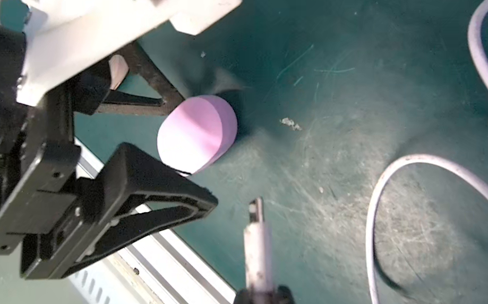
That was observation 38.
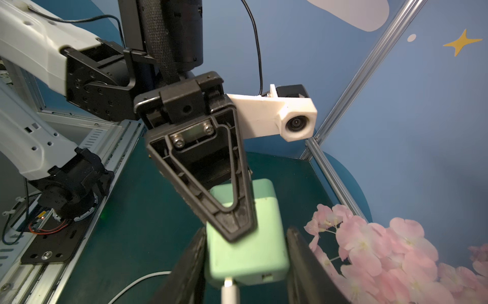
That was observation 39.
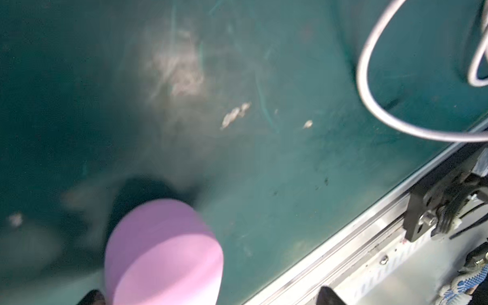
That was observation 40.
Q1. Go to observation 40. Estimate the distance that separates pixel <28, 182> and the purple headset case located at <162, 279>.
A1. Best guess: 4.9 centimeters.

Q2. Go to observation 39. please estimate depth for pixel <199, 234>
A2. Its depth is about 8.7 centimeters.

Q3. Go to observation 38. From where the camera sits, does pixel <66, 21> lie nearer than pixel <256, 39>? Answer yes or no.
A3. Yes.

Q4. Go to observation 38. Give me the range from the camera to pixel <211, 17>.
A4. Depth: 13.8 centimeters.

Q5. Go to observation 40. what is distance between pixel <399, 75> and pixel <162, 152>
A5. Approximately 13.2 centimeters.

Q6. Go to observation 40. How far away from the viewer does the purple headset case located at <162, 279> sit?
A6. The purple headset case located at <162, 279> sits about 8.6 centimeters away.

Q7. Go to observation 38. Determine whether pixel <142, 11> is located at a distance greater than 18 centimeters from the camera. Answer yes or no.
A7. No.

